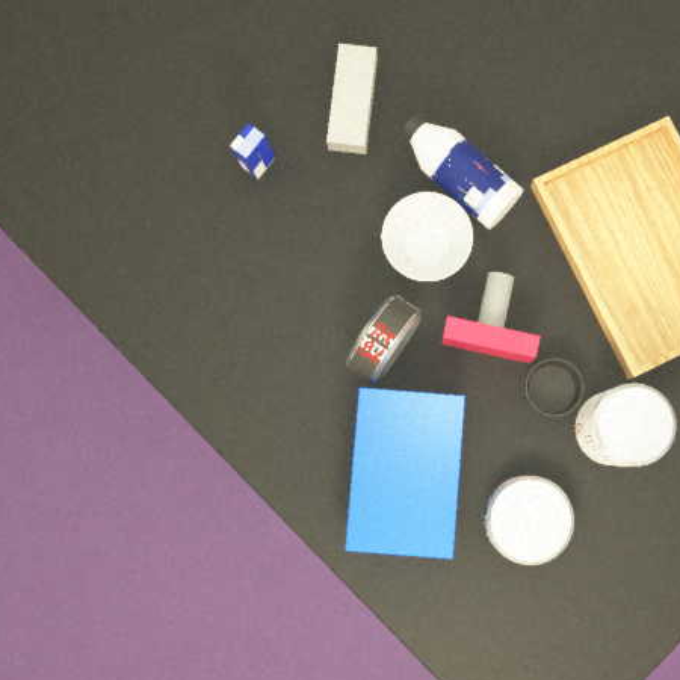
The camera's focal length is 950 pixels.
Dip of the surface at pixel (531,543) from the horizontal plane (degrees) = 0
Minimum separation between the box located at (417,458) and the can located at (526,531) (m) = 0.031
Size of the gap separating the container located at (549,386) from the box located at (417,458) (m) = 0.062
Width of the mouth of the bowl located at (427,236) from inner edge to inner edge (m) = 0.087
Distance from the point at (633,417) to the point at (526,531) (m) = 0.156
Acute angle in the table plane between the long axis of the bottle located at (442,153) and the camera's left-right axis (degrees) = 43
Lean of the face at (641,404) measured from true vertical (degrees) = 90
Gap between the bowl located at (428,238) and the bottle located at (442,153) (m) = 0.006
